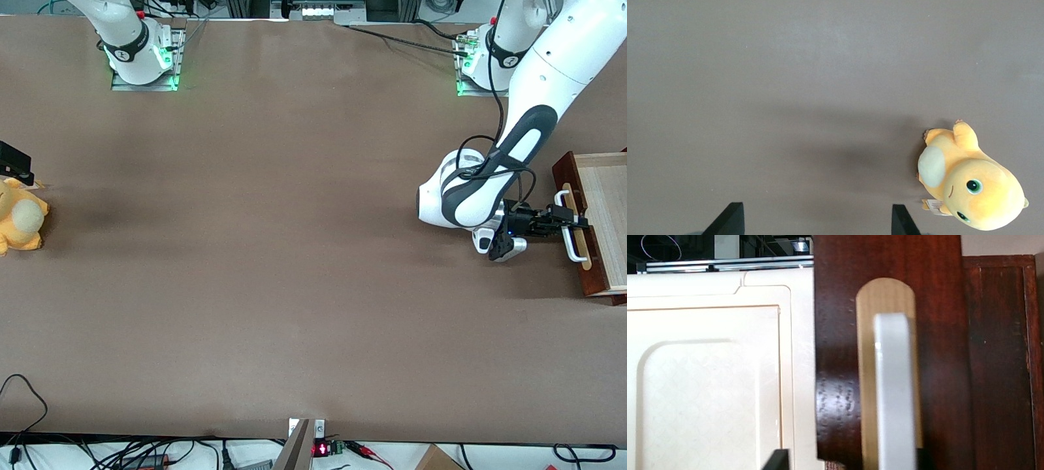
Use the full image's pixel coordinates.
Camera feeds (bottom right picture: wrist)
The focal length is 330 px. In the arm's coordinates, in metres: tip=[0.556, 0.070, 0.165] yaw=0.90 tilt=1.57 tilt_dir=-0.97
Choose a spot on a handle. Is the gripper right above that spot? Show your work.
Handle: at (895, 387)
Going straight down, the gripper lands at: (944, 442)
Gap right in the picture: about -0.027 m
Gap up in the picture: about 0.041 m
Picture right, in the arm's axes = (cos(yaw), sin(yaw)) = (cos(0.90), sin(0.90)) = (0.622, 0.783)
Picture up, in the arm's axes = (-sin(yaw), cos(yaw)) = (-0.783, 0.622)
Move = gap right * picture right + gap up * picture up = -0.027 * (0.622, 0.783) + 0.041 * (-0.783, 0.622) = (-0.049, 0.004) m
New position = tip + move = (0.556, 0.070) + (-0.049, 0.004) = (0.507, 0.074) m
Length of the move = sqrt((-0.049)^2 + 0.004^2) = 0.049 m
Lined up (within 0.02 m)? 0.049 >= 0.02, so no
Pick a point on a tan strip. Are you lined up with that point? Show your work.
Tan strip: at (869, 387)
Going straight down, the gripper lands at: (944, 442)
Gap right in the picture: about -0.027 m
Gap up in the picture: about 0.017 m
Picture right, in the arm's axes = (cos(yaw), sin(yaw)) = (cos(0.90), sin(0.90)) = (0.622, 0.783)
Picture up, in the arm's axes = (-sin(yaw), cos(yaw)) = (-0.783, 0.622)
Move = gap right * picture right + gap up * picture up = -0.027 * (0.622, 0.783) + 0.017 * (-0.783, 0.622) = (-0.030, -0.011) m
New position = tip + move = (0.556, 0.070) + (-0.030, -0.011) = (0.526, 0.059) m
Length of the move = sqrt((-0.030)^2 + (-0.011)^2) = 0.032 m
Lined up (within 0.02 m)? 0.032 >= 0.02, so no
